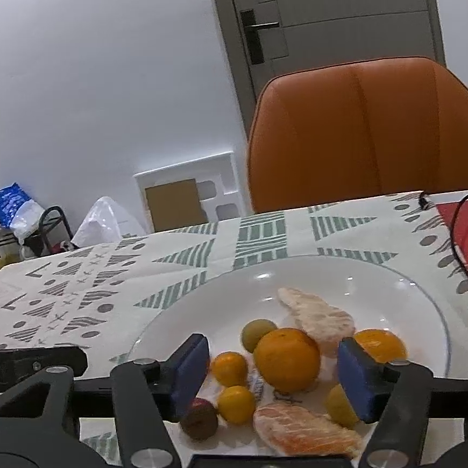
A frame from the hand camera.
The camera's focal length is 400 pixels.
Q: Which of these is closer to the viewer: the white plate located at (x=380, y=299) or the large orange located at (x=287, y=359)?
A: Of the white plate located at (x=380, y=299) and the large orange located at (x=287, y=359), the shallower in depth is the large orange.
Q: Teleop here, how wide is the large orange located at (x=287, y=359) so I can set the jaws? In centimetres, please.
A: In reality, the large orange located at (x=287, y=359) is 4 centimetres wide.
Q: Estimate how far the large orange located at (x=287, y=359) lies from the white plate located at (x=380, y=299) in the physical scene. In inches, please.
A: From the white plate located at (x=380, y=299) to the large orange located at (x=287, y=359) it is 3 inches.
